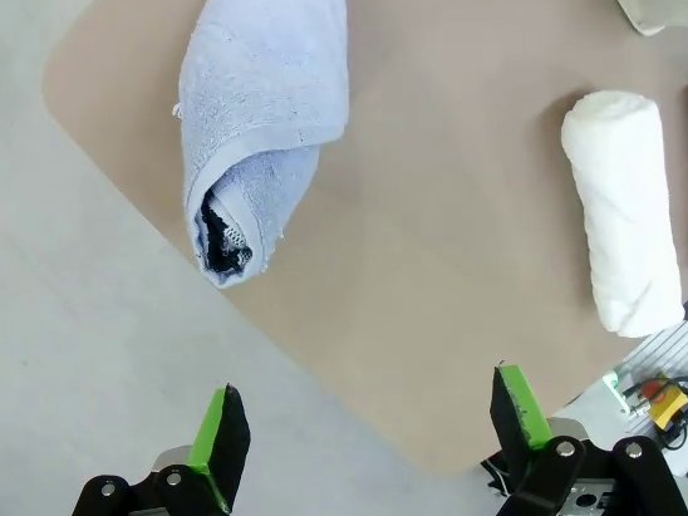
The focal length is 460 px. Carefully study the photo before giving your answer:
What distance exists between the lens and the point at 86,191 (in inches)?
44.71

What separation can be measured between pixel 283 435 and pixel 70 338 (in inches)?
32.51

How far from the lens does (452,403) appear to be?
44.3 centimetres

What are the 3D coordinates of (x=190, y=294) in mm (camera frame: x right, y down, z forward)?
(-457, 109, 1301)

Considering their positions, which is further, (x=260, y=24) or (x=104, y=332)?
(x=104, y=332)

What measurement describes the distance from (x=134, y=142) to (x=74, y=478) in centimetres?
198.2

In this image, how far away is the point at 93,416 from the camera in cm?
146.2

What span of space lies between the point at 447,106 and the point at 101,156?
265 millimetres

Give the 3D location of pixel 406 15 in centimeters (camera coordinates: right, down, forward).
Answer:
(4.6, -17.2, 29.2)

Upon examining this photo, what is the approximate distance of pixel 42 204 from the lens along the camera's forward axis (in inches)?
44.47

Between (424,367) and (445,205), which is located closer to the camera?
(445,205)

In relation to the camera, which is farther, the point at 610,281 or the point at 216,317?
the point at 216,317

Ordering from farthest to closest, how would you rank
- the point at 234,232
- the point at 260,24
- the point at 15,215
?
the point at 15,215
the point at 260,24
the point at 234,232

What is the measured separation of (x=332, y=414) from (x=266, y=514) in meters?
0.676

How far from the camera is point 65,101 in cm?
28.6

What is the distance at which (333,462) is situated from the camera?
1651mm

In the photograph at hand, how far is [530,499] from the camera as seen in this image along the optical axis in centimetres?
7.9

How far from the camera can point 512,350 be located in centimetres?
42.4

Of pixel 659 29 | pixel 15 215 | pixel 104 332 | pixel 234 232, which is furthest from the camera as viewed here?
pixel 104 332

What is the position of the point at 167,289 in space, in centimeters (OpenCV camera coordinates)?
(-52.4, 9.4, 128.5)

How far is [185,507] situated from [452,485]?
2.022m

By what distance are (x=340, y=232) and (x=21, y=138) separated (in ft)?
3.921

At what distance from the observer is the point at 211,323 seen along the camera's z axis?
1347 millimetres
